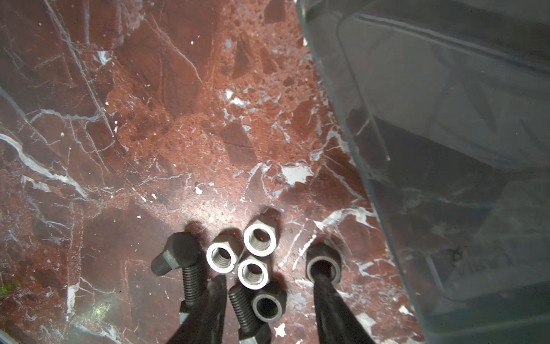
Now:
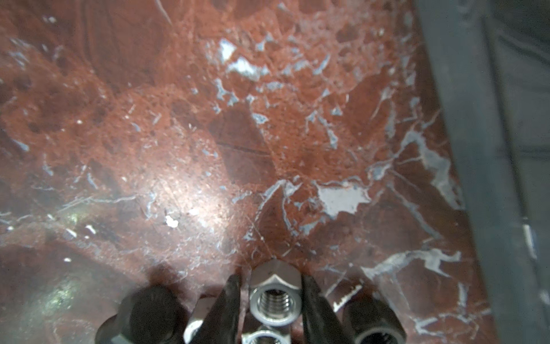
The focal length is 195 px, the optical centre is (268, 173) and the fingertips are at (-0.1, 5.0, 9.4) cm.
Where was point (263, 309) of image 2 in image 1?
[252, 244]
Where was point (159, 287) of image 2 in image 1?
[189, 234]
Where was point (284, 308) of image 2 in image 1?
[265, 245]
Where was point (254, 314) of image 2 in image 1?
[247, 247]
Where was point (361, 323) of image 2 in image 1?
[311, 254]
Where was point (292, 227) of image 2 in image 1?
[268, 193]
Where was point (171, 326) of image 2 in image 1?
[195, 256]
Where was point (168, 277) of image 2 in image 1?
[195, 229]
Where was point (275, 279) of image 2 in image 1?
[258, 222]
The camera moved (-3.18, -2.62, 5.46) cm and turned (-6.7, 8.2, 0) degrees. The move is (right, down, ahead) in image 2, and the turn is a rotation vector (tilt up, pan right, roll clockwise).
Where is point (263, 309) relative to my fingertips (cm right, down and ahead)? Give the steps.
Match in image 1: (252, 244)
Lens distortion: small
Corrected for the turn = (252, 244) rotated by (6.7, -8.2, 0) degrees = (224, 220)
Parallax in y = 220 - 309 = -89 px
Pixels from centre = 220 - 173 = 47 px
Depth = (focal length * move down - pixels from centre * move ahead) / parallax = (195 * (-2.62) - 47 * 5.46) / (-89) = (-510.9 - 256.62) / (-89) = -767.52 / (-89) = 8.6 cm
Right of the camera ~ -0.2 cm
Down from the camera ~ 5.7 cm
Offset = (right, down, depth) - fingertips = (-0.2, 5.7, 8.6) - (-0.1, 5.0, 9.4) = (-0.1, 0.7, -0.8) cm
Between the fingers? yes
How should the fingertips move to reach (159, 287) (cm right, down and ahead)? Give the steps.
Match in image 1: (189, 234)
Lens distortion: small
Corrected for the turn = (189, 234) rotated by (6.7, -8.2, 0) degrees = (157, 213)
Parallax in y = 213 - 287 = -74 px
Pixels from centre = 213 - 173 = 40 px
Depth = (focal length * move down - pixels from centre * move ahead) / parallax = (195 * (-2.62) - 40 * 5.46) / (-74) = (-510.9 - 218.4) / (-74) = -729.3 / (-74) = 9.9 cm
Right of the camera ~ -5.5 cm
Down from the camera ~ 5.4 cm
Offset = (right, down, depth) - fingertips = (-5.5, 5.4, 9.9) - (-0.1, 5.0, 9.4) = (-5.4, 0.4, 0.5) cm
Between the fingers? no
